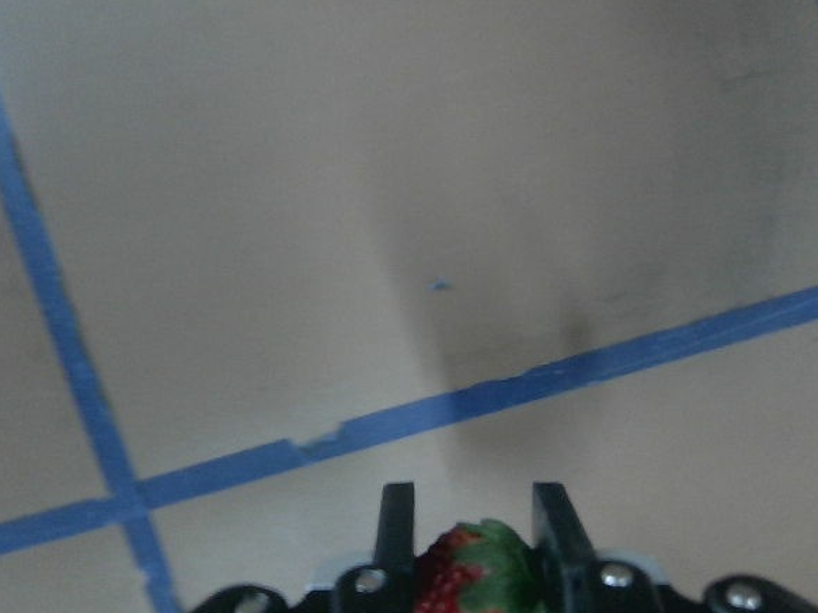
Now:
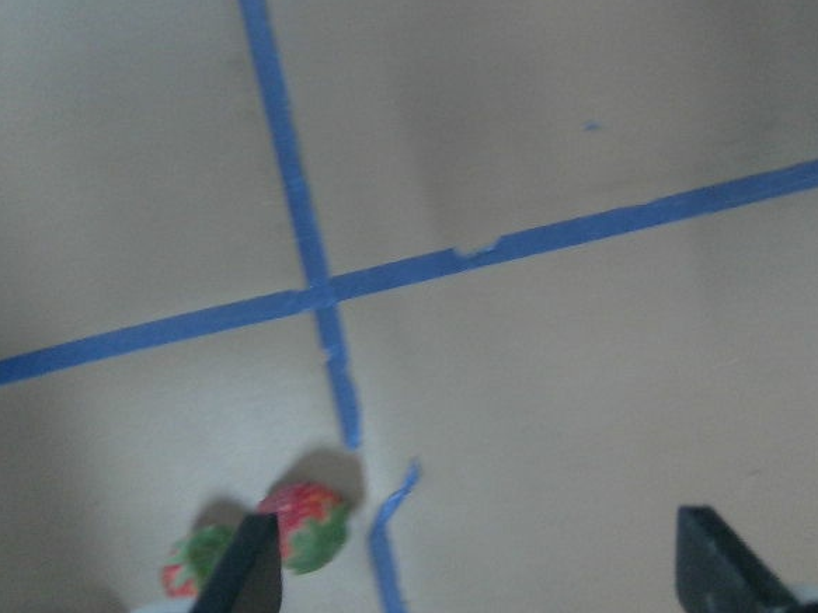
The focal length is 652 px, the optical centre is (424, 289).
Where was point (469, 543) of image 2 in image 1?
out of view
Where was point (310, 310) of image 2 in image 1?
[117, 522]
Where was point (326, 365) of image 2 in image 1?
[145, 589]
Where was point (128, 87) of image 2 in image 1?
out of view
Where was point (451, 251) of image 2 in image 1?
[284, 443]
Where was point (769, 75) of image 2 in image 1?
[657, 215]
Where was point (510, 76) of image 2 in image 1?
[339, 230]
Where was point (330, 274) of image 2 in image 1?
[136, 477]
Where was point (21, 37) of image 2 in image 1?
out of view
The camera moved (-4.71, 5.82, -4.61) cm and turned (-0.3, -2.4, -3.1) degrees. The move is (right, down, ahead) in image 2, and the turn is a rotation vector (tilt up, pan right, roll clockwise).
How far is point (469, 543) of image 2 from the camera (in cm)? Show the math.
In image 1: out of view, so can't triangulate
Depth by eye ≈ 26.4 cm
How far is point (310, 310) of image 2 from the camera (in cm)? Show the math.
In image 1: (117, 522)
Lens distortion: small
Without the rotation = (117, 522) rotated by (0.3, 2.4, 3.1) degrees = (139, 498)
Disparity in y = 498 - 310 = 188 px
Pixels from centre = 498 - 289 = 209 px
Depth = (focal length * move down - pixels from centre * move ahead) / disparity = (652 * 5.82 - 209 * (-4.61)) / 188 = (3794.64 - (-963.49)) / 188 = 4758.13 / 188 = 25.3 cm
